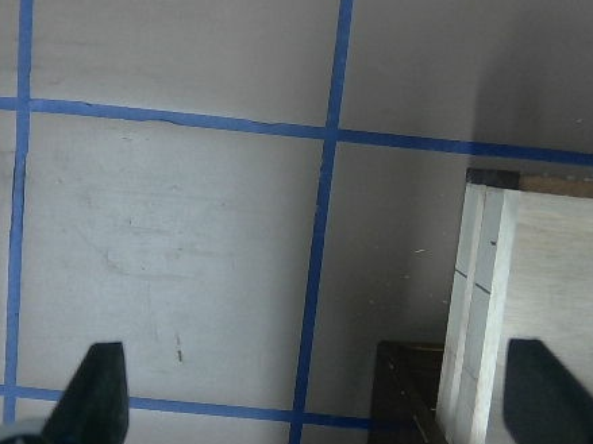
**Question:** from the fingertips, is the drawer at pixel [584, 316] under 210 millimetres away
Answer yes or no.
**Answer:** no

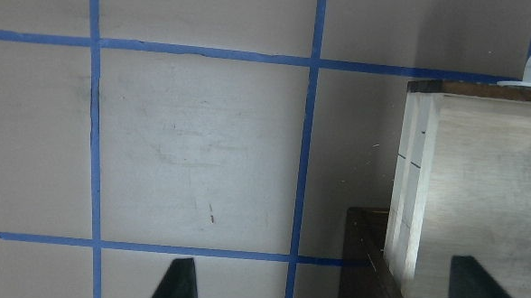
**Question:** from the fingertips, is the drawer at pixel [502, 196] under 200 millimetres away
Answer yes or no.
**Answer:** no

